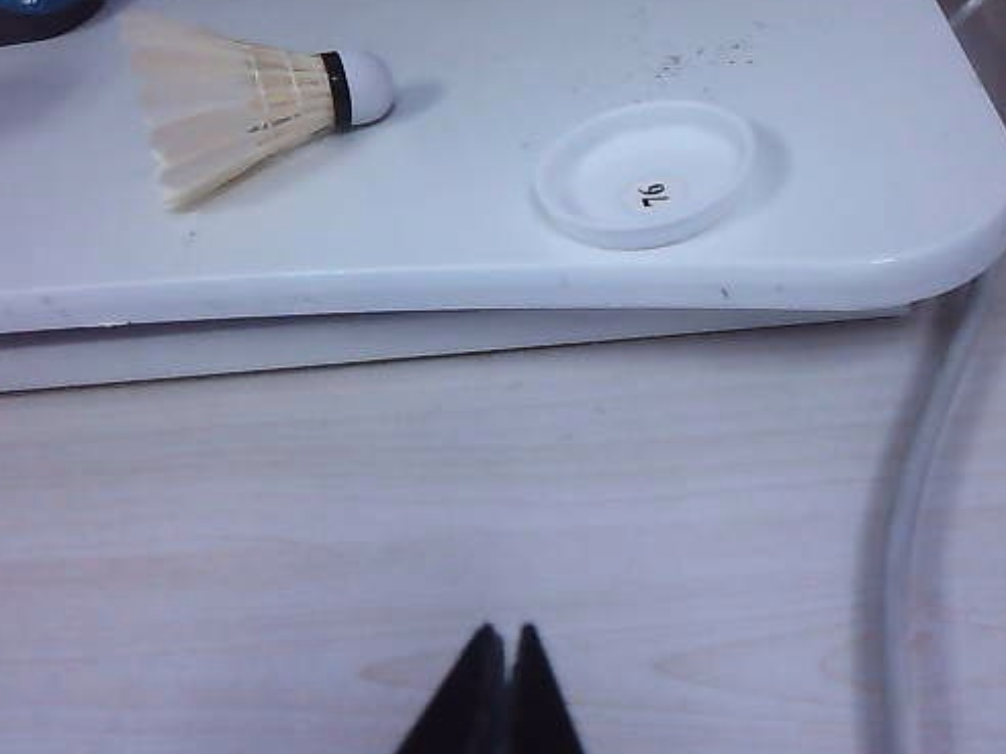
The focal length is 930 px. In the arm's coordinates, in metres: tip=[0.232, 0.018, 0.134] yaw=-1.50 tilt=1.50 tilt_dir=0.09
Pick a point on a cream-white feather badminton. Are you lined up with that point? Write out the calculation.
Cream-white feather badminton: pixel (244, 101)
Where the gripper would land if lowered straight down: below the image
Offset right in the image ≈ -0.127 m
Offset up in the image ≈ 0.237 m
Image right, in the arm's axes = (cos(yaw), sin(yaw)) = (cos(-1.50), sin(-1.50)) = (0.071, -0.997)
Image up, in the arm's axes = (-sin(yaw), cos(yaw)) = (0.997, 0.071)
Move = offset right × image right + offset up × image up = -0.127 × (0.071, -0.997) + 0.237 × (0.997, 0.071) = (0.227, 0.143) m
New position = tip + move = (0.232, 0.018) + (0.227, 0.143) = (0.459, 0.161) m
Distance to move = √(0.227² + 0.143²) = 0.268 m
Lined up (within 0.02 m)? 0.268 ≥ 0.02, so no
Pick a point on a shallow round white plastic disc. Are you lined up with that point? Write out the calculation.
Shallow round white plastic disc: pixel (649, 170)
Where the gripper would land if lowered straight down: below the image
Offset right in the image ≈ 0.009 m
Offset up in the image ≈ 0.203 m
Image right, in the arm's axes = (cos(yaw), sin(yaw)) = (cos(-1.50), sin(-1.50)) = (0.071, -0.997)
Image up, in the arm's axes = (-sin(yaw), cos(yaw)) = (0.997, 0.071)
Move = offset right × image right + offset up × image up = 0.009 × (0.071, -0.997) + 0.203 × (0.997, 0.071) = (0.203, 0.005) m
New position = tip + move = (0.232, 0.018) + (0.203, 0.005) = (0.435, 0.023) m
Distance to move = √(0.203² + 0.005²) = 0.203 m
Lined up (within 0.02 m)? 0.203 ≥ 0.02, so no
